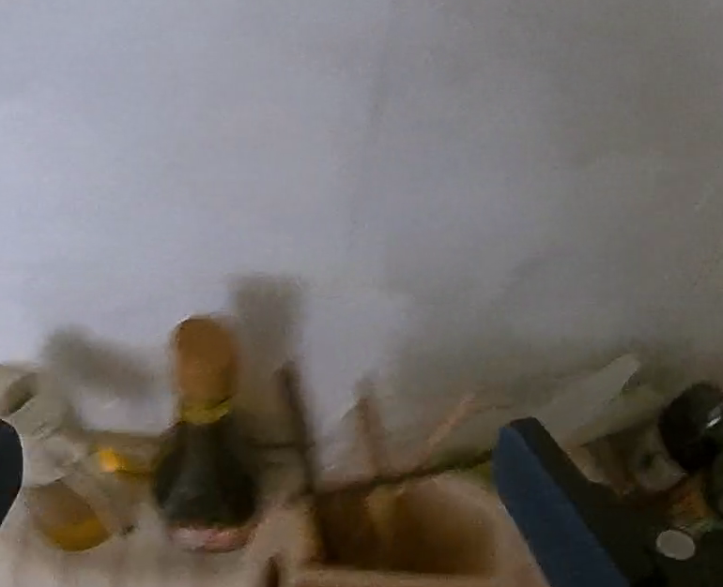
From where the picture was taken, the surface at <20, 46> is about 178 mm away.
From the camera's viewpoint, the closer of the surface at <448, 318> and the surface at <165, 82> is the surface at <165, 82>.
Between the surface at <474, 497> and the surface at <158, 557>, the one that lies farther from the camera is the surface at <158, 557>.
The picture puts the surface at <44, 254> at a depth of 259 mm.
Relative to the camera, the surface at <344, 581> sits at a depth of 226 mm.
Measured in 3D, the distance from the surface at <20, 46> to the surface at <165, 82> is 61 mm.
